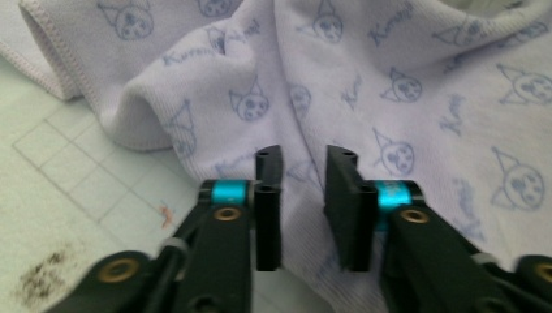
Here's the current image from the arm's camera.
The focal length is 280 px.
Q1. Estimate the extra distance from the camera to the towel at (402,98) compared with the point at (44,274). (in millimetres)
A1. 39 millimeters

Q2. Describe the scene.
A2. A pale lavender fabric with blue cartoon faces and lettering lies rumpled on a light surface. A black gripper with bright blue bands reaches in from the bottom, its two jaws apart. The surface has faint grid lines and a dark smudge at the lower left.

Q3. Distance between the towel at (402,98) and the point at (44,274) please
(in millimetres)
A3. 196 millimeters

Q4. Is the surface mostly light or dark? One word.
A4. Light

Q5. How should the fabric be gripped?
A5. Pinch a raised fold gently between the jaws and lift slowly so it doesn't snag.

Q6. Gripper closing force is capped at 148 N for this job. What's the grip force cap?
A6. The gripper's closing force is capped at 148 N.

